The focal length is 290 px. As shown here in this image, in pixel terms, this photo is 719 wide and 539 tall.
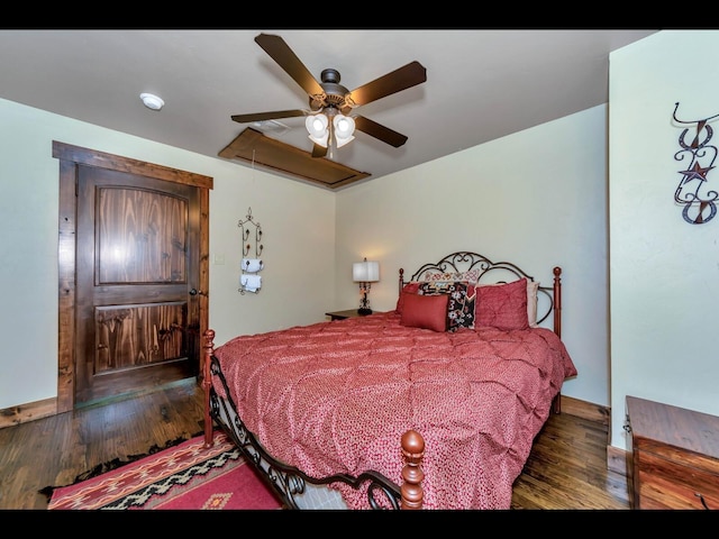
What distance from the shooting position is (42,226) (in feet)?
7.90

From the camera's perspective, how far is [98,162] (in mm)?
2645

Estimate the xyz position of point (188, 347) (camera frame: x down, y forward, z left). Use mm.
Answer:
(854, 3148, 1874)

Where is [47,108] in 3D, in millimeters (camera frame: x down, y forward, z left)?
(-1324, 2363, 2560)

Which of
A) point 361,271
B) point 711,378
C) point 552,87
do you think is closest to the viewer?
point 711,378

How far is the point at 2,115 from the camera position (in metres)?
2.25

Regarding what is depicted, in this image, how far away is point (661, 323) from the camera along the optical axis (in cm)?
156

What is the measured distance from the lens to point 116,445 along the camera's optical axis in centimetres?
200

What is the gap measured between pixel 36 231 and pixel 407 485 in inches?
132

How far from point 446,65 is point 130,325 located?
11.5 ft

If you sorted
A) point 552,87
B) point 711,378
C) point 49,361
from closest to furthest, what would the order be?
point 711,378 < point 552,87 < point 49,361

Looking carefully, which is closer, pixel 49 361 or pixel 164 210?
pixel 49 361

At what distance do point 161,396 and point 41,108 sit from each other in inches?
106

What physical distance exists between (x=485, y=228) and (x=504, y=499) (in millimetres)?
2414

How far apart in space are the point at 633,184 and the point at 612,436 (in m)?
1.49

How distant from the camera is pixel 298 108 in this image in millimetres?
2314

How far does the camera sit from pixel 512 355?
1671mm

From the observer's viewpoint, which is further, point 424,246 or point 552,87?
point 424,246

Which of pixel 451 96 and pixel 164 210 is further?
pixel 164 210

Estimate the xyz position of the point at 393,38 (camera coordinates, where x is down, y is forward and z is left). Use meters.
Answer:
(-1.29, 1.61, -0.19)

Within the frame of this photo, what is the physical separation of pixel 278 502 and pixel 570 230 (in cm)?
284

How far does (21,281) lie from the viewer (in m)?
2.33

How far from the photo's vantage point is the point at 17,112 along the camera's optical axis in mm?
2299
